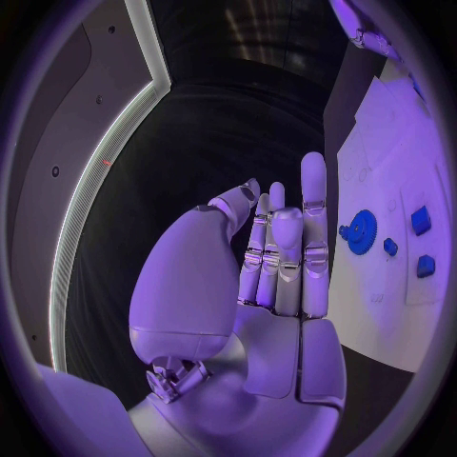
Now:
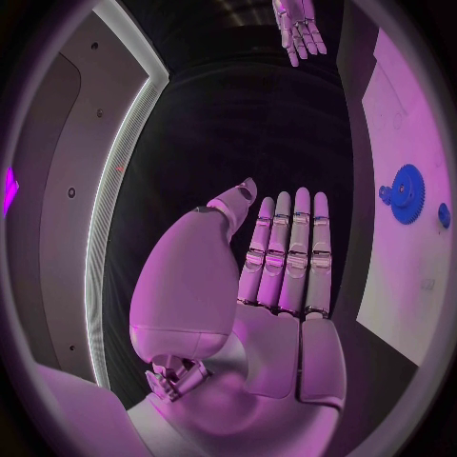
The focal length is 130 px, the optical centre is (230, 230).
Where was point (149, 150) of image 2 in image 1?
[138, 152]
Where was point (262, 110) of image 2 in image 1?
[251, 143]
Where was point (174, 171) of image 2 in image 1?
[161, 180]
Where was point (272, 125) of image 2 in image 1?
[258, 158]
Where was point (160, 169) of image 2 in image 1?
[147, 174]
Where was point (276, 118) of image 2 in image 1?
[262, 153]
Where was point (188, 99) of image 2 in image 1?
[185, 114]
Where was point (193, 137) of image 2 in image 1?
[184, 152]
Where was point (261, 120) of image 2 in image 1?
[248, 152]
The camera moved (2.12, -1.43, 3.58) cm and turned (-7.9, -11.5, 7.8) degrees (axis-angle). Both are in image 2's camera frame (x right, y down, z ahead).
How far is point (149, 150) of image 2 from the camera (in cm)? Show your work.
Same point in image 1: (138, 152)
Lens distortion: too large to triangulate
Estimated depth ≈ 86.9 cm
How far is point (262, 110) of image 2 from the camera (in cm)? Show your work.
Same point in image 1: (251, 143)
Lens distortion: too large to triangulate
Estimated depth ≈ 59.2 cm
